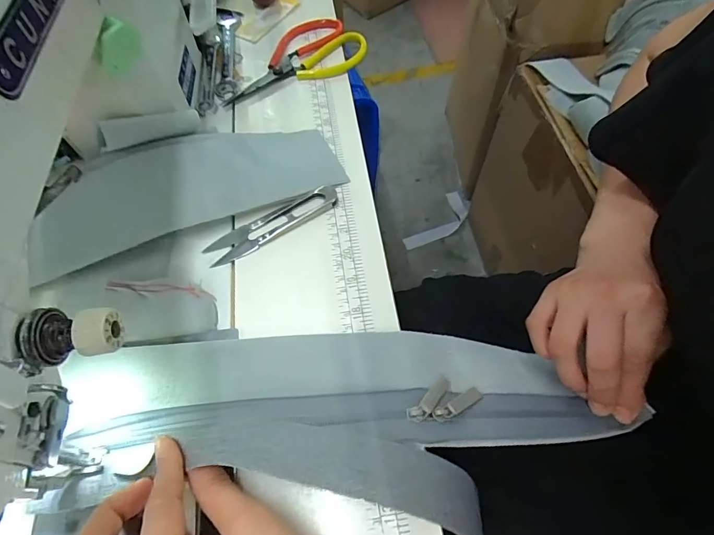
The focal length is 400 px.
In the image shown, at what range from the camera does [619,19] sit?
0.751 meters

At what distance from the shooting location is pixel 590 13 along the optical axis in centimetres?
75.6

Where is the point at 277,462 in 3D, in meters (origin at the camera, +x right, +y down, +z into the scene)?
(-0.045, 0.109, 0.227)

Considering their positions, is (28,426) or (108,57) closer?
(28,426)

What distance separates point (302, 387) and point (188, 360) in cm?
8.3

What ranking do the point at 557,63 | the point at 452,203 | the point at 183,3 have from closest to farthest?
the point at 183,3 < the point at 557,63 < the point at 452,203

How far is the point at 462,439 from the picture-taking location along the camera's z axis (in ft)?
0.845

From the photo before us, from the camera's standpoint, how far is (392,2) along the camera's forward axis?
145.3 cm

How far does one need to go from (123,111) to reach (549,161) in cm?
66.4

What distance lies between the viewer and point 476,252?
111.6 centimetres

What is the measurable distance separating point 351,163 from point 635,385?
0.278 metres

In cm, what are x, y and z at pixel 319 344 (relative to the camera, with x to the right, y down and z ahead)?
(-2.7, 5.4, 28.6)

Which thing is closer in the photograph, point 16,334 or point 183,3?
point 16,334

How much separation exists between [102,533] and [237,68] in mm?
419

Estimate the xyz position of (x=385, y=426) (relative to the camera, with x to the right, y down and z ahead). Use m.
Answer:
(0.018, 0.101, 0.255)

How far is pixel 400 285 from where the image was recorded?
104.3 cm

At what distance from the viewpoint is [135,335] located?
0.965 feet

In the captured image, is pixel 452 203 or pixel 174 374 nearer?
pixel 174 374

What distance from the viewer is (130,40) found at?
0.917 ft

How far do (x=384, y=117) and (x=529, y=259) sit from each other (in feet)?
2.219

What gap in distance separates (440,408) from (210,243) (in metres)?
0.218

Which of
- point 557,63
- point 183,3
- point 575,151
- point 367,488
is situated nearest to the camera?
point 367,488

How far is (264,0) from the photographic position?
476 millimetres
